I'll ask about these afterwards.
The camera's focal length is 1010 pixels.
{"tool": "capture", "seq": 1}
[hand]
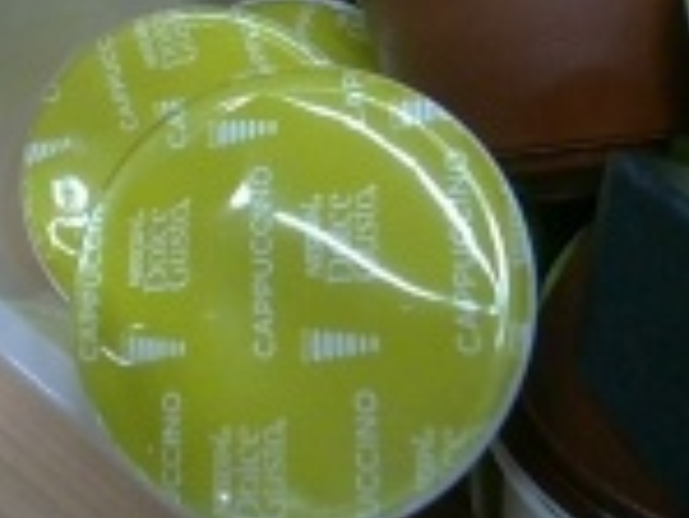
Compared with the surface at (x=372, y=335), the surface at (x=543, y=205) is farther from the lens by 22 millimeters.
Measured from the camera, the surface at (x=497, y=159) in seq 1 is 128 millimeters away.
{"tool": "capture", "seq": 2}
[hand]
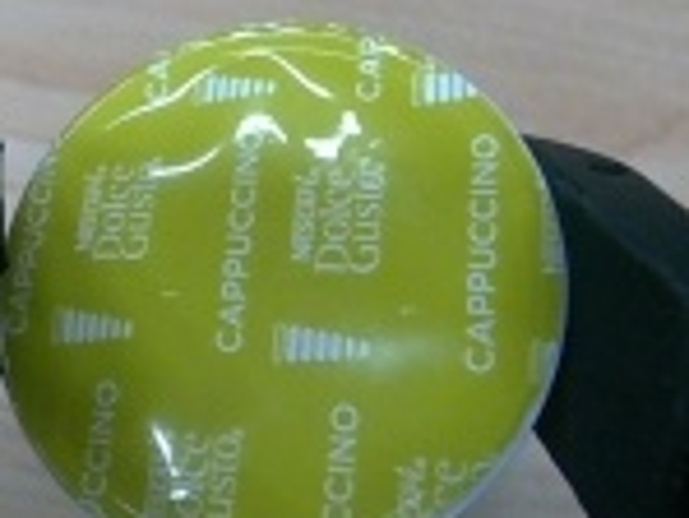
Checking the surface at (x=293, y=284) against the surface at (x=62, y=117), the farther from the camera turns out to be the surface at (x=62, y=117).
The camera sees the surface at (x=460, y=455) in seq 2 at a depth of 83 millimeters.
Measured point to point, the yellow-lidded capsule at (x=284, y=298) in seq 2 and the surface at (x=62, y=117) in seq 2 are 96 millimeters apart.
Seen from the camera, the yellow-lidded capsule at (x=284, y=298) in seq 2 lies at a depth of 82 millimeters.
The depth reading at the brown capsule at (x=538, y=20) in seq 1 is 122 millimeters.
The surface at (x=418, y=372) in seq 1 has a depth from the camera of 111 millimeters.
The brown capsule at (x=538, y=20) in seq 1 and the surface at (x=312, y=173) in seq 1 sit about 32 millimeters from each other.
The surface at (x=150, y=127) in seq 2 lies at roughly 85 millimeters from the camera.
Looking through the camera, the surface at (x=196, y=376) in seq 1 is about 114 millimeters away.
